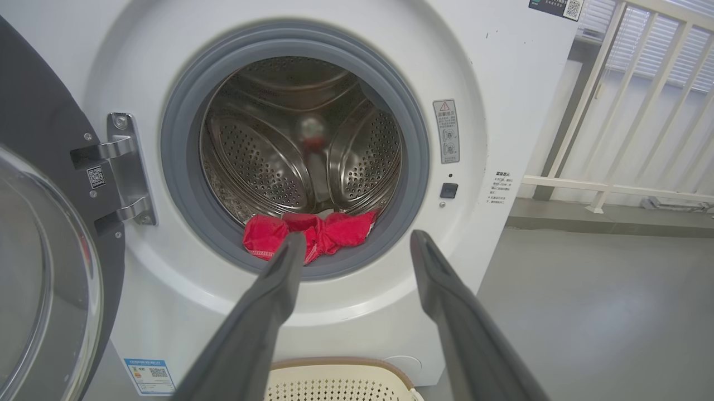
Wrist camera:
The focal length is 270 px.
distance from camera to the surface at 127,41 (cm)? 25.8 centimetres
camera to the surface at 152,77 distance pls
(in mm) 278 millimetres
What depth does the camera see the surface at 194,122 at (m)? 0.310 metres
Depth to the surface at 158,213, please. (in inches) 13.7 inches
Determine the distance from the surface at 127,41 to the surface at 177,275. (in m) 0.296 metres
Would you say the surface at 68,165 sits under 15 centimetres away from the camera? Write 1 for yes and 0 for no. 0
